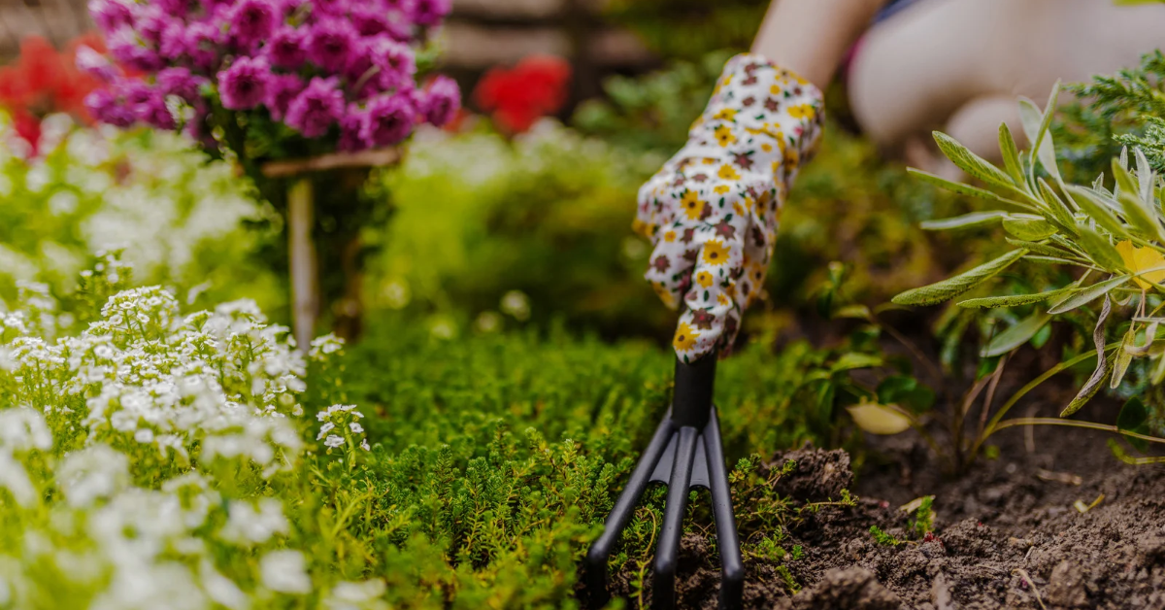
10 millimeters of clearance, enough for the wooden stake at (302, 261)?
no
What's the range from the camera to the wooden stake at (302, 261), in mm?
744 millimeters
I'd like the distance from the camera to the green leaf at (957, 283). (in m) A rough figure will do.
0.51 meters
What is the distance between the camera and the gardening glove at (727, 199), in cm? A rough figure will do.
56 centimeters
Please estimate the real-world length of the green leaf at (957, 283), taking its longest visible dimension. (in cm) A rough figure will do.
8 centimeters
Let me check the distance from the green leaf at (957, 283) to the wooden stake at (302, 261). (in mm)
508 millimeters
